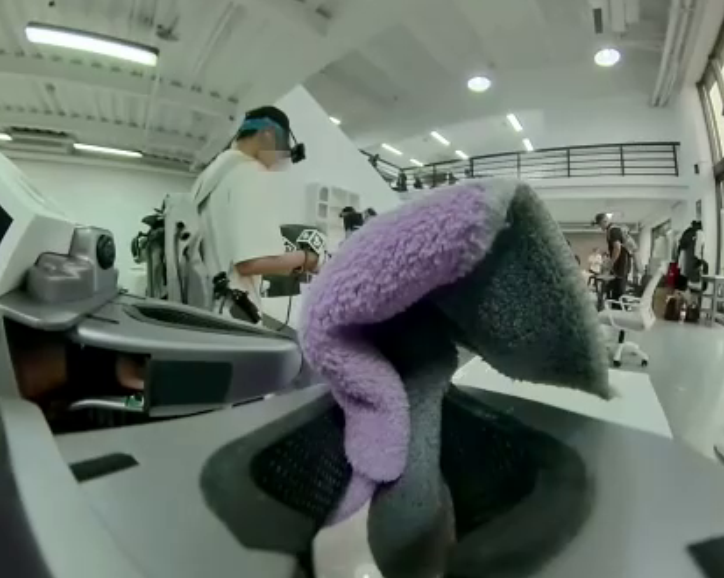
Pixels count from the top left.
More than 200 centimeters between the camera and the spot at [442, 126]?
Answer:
Yes.
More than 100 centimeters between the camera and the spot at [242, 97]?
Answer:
Yes.
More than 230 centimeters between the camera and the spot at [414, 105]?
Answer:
Yes.
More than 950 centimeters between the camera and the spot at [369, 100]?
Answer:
No.
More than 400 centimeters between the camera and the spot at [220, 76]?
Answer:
No.
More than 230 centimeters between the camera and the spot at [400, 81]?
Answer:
Yes.
